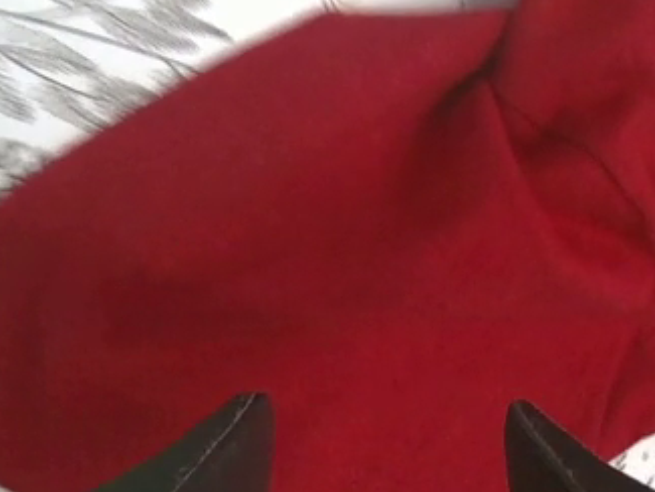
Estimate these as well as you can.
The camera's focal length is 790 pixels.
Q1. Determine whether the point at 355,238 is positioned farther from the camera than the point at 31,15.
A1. Yes.

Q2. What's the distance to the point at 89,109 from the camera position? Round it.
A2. 16 cm.

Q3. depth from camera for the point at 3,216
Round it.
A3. 16 cm.

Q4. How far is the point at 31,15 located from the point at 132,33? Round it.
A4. 2 cm.

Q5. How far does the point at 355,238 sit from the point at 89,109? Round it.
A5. 6 cm.

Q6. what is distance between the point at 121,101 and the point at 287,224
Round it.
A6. 4 cm.

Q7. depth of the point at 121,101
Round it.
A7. 16 cm.

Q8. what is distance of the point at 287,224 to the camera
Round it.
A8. 18 cm.

